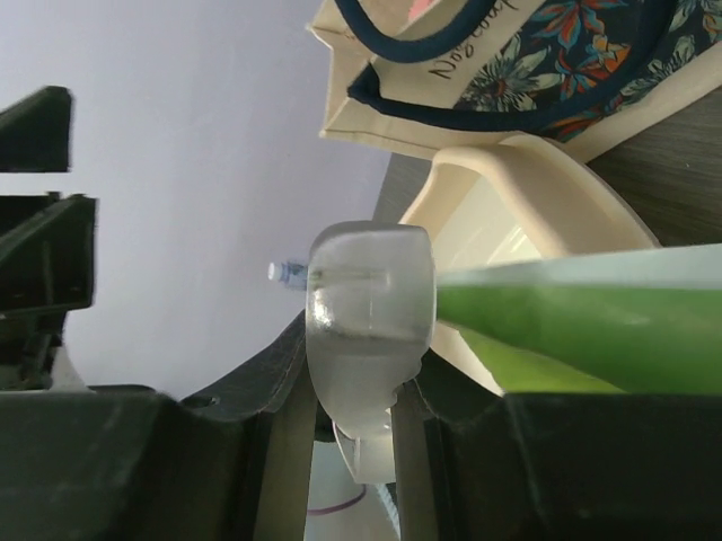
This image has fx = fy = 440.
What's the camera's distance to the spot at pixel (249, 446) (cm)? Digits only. 5.3
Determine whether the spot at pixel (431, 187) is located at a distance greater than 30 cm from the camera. yes
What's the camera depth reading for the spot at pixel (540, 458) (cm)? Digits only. 3.2
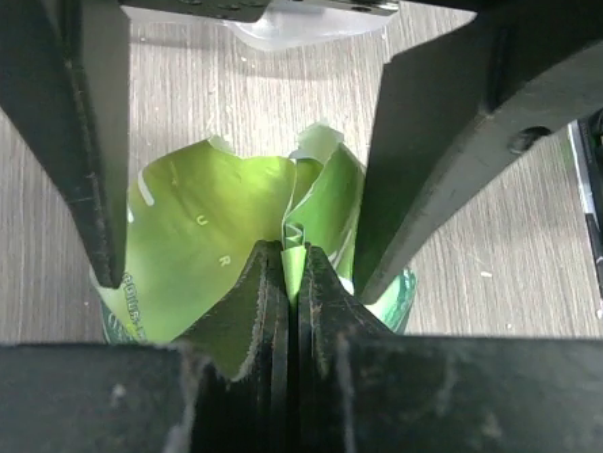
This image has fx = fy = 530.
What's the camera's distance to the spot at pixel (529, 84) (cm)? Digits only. 9.2
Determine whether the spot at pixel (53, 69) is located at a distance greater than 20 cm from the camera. no
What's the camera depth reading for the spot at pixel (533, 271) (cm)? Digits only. 39.9
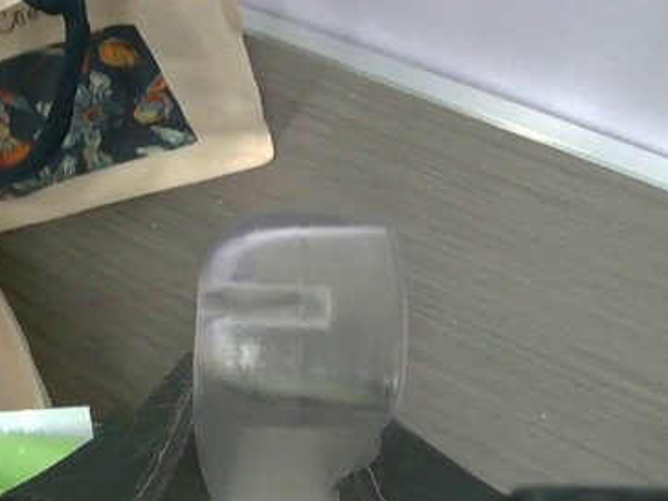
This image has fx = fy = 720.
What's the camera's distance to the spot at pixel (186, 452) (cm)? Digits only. 9.5
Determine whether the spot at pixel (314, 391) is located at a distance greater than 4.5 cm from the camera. yes
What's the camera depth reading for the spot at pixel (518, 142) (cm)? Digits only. 56.9
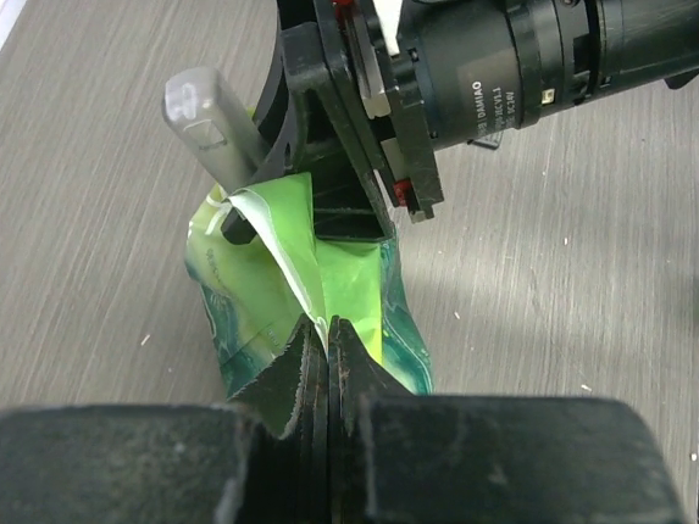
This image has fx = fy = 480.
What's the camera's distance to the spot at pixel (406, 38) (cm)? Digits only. 15.2
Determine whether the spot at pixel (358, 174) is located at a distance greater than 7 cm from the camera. yes
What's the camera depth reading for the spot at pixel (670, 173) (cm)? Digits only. 46.4
